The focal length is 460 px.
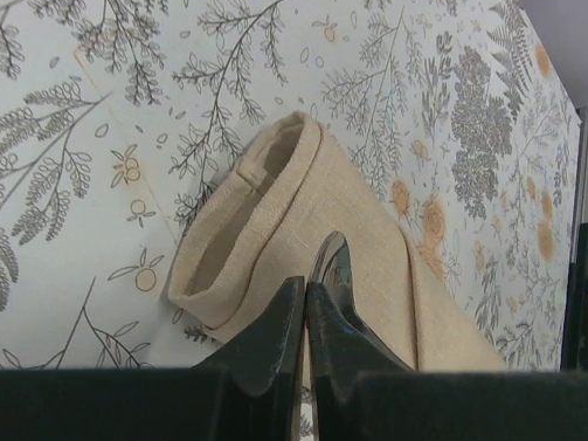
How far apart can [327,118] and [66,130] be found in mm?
137

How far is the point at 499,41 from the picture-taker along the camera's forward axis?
0.438 meters

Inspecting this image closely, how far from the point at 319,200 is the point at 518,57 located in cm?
38.2

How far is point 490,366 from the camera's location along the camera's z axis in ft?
0.919

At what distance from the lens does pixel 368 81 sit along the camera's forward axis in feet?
0.937

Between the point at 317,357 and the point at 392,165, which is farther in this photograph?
the point at 392,165

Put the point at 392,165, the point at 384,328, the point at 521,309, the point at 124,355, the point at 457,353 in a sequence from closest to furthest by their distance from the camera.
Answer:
the point at 124,355 → the point at 384,328 → the point at 457,353 → the point at 392,165 → the point at 521,309

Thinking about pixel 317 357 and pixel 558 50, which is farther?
pixel 558 50

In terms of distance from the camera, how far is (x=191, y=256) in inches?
7.16

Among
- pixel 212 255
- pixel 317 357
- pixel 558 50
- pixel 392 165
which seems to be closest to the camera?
pixel 317 357

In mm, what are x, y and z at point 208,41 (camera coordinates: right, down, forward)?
(-38, -80, 210)

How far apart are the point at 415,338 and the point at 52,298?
17.2 centimetres

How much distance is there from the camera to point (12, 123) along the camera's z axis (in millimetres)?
153

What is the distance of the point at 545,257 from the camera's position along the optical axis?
17.28 inches

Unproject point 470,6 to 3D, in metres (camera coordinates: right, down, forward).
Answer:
(0.156, -0.189, 0.403)

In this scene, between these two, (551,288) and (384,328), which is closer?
(384,328)

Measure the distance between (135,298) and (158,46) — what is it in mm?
103

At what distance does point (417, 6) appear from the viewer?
341 millimetres

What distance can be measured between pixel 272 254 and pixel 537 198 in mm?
365

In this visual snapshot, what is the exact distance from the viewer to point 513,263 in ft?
1.270

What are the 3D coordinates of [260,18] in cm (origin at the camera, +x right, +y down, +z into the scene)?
(-1.7, -10.1, 23.3)

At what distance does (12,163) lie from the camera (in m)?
0.151

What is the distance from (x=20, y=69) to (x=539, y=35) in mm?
565
